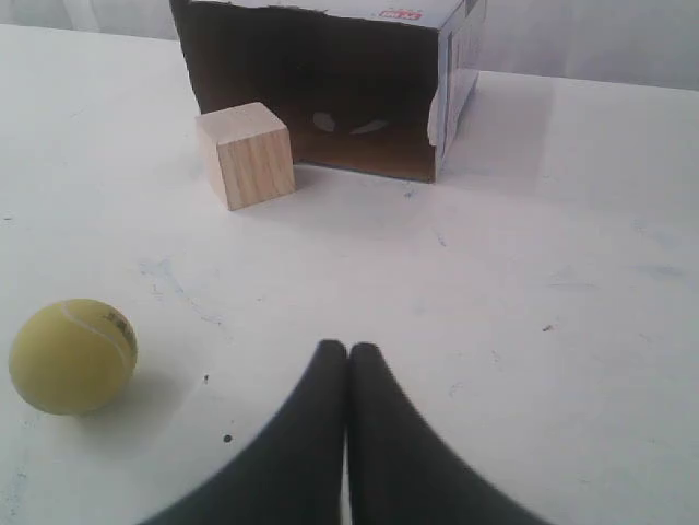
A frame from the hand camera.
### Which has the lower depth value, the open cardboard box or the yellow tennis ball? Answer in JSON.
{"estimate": "yellow tennis ball"}

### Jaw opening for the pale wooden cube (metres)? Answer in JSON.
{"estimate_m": 0.072}

